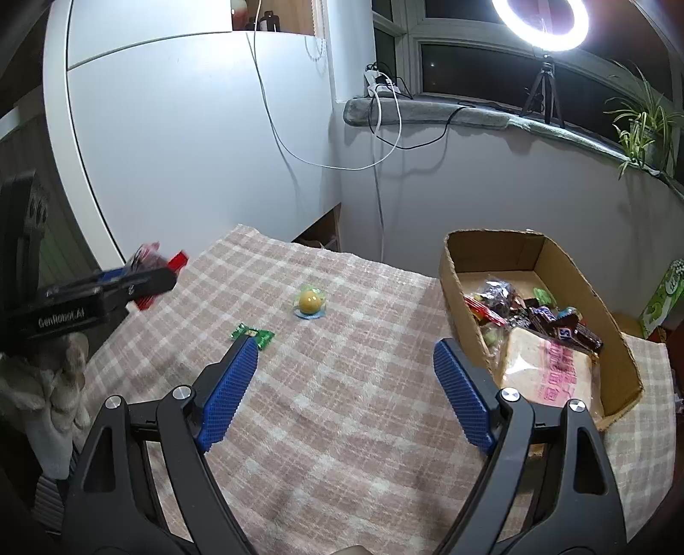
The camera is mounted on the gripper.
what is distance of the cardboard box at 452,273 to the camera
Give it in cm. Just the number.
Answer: 23.5
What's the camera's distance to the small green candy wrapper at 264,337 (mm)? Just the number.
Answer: 268
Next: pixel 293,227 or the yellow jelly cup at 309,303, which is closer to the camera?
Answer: yellow jelly cup at 309,303
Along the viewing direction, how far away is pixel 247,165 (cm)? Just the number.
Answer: 46.1
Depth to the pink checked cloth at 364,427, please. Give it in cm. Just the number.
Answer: 18.9
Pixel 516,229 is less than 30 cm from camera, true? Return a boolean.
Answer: False
